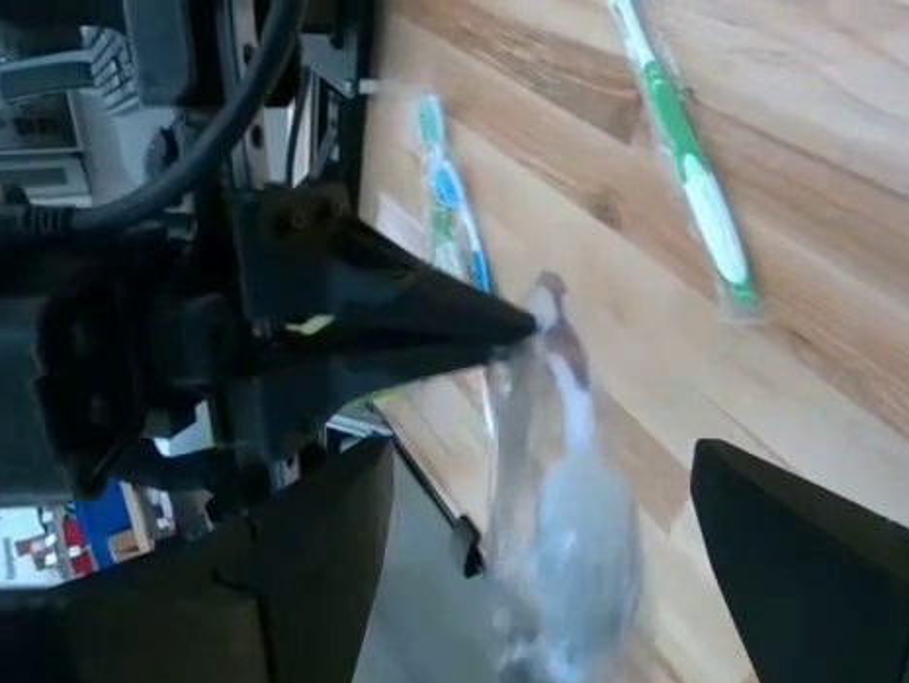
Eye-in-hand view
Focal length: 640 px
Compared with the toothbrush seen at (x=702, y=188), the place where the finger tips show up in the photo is lower.
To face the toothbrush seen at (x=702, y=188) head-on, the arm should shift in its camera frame up.
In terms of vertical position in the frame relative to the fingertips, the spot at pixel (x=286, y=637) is further down.
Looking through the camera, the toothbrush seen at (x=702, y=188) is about 28 cm away.
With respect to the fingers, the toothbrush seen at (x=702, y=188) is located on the right.
